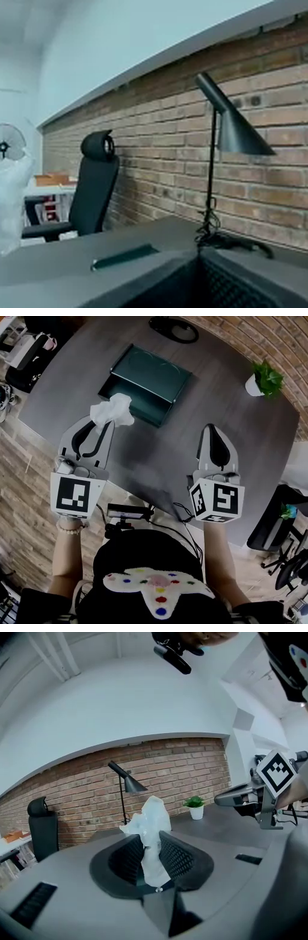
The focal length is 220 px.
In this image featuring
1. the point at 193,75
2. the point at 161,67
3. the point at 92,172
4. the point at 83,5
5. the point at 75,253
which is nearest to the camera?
the point at 75,253

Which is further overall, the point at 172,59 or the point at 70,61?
the point at 70,61

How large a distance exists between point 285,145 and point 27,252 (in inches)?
32.20

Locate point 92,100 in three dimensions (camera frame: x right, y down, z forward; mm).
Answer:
(-531, -454, 1862)

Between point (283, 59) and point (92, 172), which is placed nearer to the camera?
point (283, 59)

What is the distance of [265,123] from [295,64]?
20.2cm

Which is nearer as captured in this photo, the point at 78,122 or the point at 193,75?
the point at 193,75

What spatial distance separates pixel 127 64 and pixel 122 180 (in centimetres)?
70.2

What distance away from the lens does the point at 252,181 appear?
0.659 metres

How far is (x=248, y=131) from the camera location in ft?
1.653

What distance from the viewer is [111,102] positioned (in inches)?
60.72

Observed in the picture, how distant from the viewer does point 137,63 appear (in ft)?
3.200

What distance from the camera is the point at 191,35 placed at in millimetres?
685

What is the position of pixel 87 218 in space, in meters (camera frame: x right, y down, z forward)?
(-0.381, 0.359, 1.231)

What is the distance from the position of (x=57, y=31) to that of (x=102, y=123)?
7.340 ft

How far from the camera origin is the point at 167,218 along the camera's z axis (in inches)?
36.89

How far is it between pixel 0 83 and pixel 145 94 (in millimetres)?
3980

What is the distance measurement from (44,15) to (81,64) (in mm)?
2300

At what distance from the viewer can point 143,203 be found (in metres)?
1.197

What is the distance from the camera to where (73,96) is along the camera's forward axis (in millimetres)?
1843

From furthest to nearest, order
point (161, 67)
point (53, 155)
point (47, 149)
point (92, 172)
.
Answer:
point (47, 149), point (53, 155), point (92, 172), point (161, 67)

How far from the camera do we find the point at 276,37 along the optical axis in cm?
56.4

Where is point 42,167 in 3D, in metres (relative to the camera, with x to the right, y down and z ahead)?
(-2.177, 0.269, 4.243)
